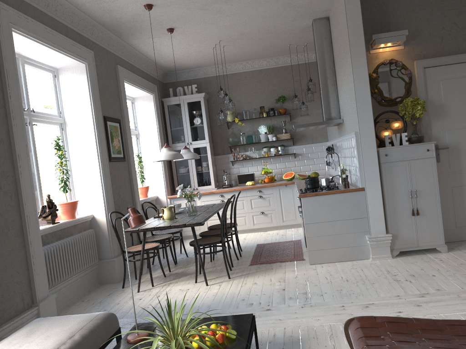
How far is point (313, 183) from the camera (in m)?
4.946
